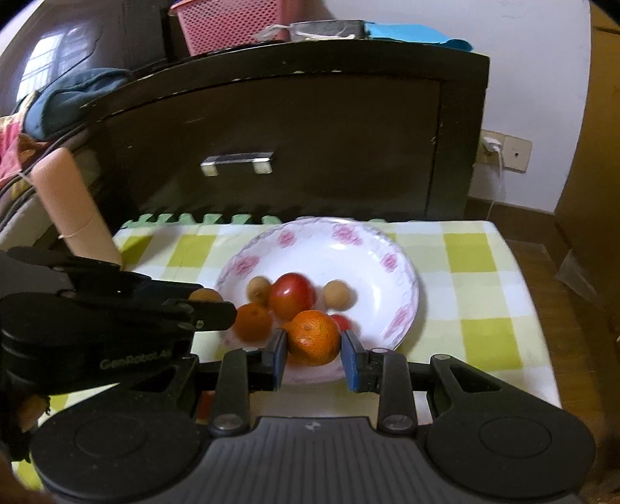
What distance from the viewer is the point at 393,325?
0.230 m

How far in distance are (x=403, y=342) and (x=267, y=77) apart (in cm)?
29.3

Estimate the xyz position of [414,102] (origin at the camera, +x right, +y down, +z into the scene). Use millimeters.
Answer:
(102, -167, 241)

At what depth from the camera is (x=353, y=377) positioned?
0.327 ft

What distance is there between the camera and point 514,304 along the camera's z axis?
240mm

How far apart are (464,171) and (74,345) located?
1.150 feet

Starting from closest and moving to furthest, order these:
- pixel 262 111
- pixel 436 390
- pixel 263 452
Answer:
1. pixel 263 452
2. pixel 436 390
3. pixel 262 111

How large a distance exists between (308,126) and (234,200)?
0.150m

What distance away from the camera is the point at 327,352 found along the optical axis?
0.441 ft

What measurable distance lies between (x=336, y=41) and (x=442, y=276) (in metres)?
0.259

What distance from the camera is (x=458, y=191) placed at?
0.977 ft

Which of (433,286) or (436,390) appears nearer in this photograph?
(436,390)

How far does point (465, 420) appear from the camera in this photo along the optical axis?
0.174 feet

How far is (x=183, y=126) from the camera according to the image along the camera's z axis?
30.7cm

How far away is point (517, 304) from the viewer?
238mm

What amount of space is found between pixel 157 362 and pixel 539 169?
0.890m

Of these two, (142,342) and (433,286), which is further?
(433,286)

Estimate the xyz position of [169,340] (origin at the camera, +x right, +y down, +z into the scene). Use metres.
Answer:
(-0.059, 0.029, 0.106)

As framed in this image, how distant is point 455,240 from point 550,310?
52.3cm

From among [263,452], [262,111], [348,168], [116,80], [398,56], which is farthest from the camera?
[116,80]

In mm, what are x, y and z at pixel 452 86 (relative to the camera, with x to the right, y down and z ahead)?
(137, -179, 217)

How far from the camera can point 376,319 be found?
0.248 meters

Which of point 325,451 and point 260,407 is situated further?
point 260,407
